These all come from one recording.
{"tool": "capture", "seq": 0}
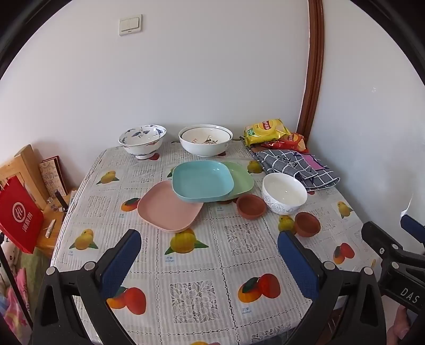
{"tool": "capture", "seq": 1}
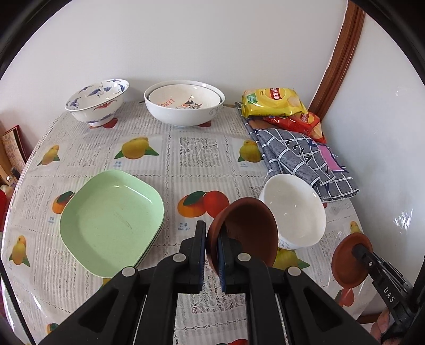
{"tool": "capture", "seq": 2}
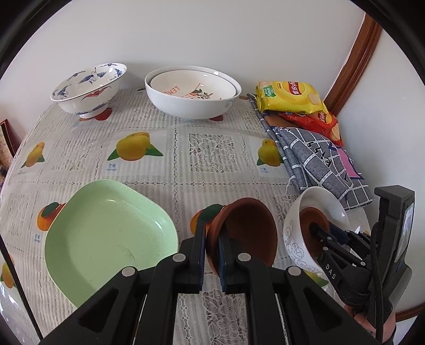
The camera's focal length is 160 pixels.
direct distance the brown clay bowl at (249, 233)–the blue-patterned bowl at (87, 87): 46.0 centimeters.
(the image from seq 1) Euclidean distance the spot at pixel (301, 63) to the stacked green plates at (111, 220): 69.3 centimeters.
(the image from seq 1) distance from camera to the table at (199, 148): 33.0 centimeters.
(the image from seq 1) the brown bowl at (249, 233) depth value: 13.2 centimeters.
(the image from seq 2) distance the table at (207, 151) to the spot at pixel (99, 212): 18.8 centimeters.
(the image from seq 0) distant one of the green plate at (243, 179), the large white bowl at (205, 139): The large white bowl.
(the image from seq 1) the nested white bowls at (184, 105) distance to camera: 40.7 centimeters.
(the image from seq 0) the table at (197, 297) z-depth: 23.3 centimeters.
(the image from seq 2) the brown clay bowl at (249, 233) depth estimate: 13.0 centimeters.
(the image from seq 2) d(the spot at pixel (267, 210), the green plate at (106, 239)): 17.2 centimeters.
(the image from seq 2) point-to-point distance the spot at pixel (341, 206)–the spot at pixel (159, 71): 44.1 centimeters.
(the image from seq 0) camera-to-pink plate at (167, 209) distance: 37.5 centimeters.
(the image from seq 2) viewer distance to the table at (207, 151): 26.7 centimeters.
